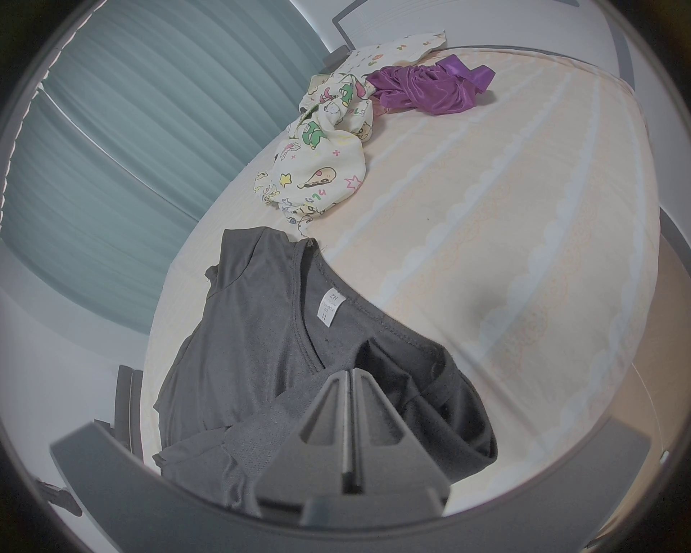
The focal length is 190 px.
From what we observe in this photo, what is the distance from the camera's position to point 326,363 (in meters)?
0.143

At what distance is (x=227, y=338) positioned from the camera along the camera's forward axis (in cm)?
21.6

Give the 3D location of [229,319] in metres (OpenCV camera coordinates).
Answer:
(-0.161, 0.060, 0.231)

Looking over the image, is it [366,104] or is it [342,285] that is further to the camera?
[366,104]

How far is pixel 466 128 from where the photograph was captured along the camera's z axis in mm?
179

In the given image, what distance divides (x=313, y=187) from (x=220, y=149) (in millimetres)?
1478

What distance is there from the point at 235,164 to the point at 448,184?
63.02 inches

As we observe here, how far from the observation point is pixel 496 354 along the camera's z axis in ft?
0.288

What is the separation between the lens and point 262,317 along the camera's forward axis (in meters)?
0.201

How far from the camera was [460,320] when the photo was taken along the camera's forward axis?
10.9cm

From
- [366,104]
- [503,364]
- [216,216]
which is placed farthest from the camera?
[216,216]

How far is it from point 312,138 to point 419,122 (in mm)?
178

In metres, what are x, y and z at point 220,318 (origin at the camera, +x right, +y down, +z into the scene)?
(-0.190, 0.064, 0.247)

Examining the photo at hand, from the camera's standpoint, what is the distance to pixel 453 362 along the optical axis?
3.61 inches

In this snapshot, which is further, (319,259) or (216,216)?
(216,216)

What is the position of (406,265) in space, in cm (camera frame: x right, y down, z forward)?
(5.0, -0.9, 14.9)

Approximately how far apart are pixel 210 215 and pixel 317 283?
0.969 m

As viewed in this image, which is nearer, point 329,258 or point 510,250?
point 510,250

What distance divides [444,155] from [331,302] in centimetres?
20.9

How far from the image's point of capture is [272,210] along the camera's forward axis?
0.343 meters

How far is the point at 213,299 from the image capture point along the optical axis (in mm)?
278

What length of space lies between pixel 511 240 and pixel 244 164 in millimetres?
1670

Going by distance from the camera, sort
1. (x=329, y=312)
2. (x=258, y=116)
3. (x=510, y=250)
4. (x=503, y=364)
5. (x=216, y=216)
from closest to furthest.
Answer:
(x=503, y=364), (x=510, y=250), (x=329, y=312), (x=216, y=216), (x=258, y=116)
